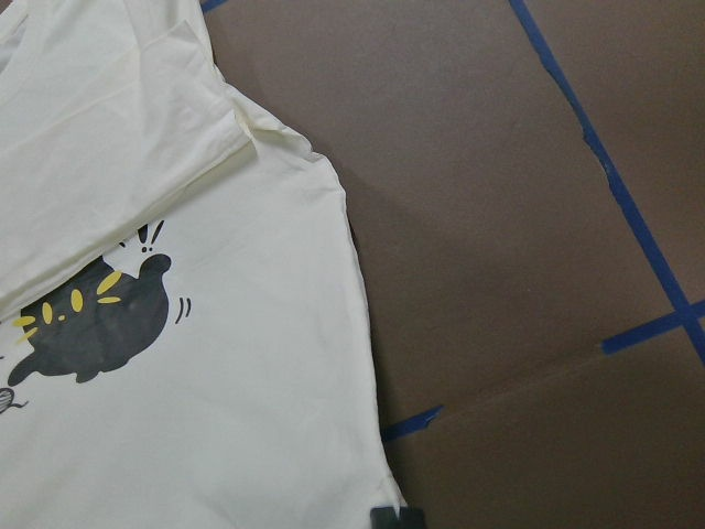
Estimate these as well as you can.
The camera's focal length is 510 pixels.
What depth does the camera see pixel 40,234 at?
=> 44.8 centimetres.
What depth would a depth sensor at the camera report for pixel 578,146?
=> 37.1 centimetres.
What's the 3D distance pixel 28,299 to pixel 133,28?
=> 26.0 centimetres.
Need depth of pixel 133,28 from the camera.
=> 46.2 centimetres.
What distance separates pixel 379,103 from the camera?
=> 40.7 centimetres.
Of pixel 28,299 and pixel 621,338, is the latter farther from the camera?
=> No.
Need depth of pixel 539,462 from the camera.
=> 34.2 centimetres.
